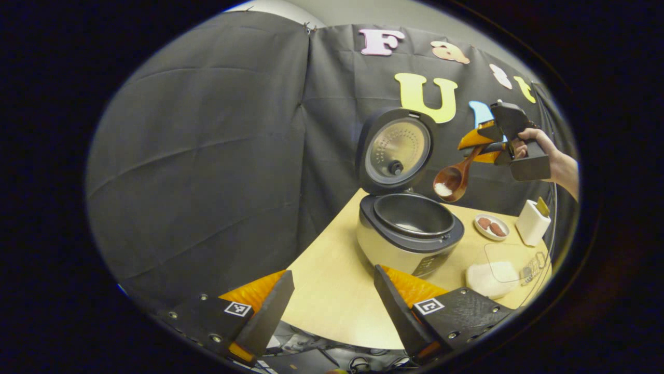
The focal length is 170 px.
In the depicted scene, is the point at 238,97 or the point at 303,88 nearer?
the point at 238,97

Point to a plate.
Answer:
(489,228)

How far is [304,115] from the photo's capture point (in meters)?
0.839

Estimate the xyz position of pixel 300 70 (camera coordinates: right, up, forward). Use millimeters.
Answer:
(-194, 792, 696)

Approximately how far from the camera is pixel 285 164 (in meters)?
0.803

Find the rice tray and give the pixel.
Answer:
(498,265)

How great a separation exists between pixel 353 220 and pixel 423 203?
0.917ft

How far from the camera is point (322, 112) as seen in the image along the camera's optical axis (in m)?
0.816

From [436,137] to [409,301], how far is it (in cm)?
46.8

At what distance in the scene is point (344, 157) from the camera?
89.2 cm

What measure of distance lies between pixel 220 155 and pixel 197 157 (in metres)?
0.100

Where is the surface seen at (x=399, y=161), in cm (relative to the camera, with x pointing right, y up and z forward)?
(18.8, 9.6, 43.7)

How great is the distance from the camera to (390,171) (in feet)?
1.465

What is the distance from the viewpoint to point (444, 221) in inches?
14.28

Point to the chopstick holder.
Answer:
[531, 223]

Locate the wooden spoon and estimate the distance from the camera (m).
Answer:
(453, 179), 0.285 m

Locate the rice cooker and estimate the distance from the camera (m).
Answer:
(410, 239), 0.295 m

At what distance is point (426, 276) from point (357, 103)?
0.906m

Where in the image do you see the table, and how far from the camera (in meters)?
[332,312], 0.262 meters

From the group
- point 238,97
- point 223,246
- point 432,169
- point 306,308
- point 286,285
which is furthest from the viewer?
point 432,169

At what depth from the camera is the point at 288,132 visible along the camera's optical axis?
77.2cm

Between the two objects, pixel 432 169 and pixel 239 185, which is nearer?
pixel 239 185

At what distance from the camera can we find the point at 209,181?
496 millimetres
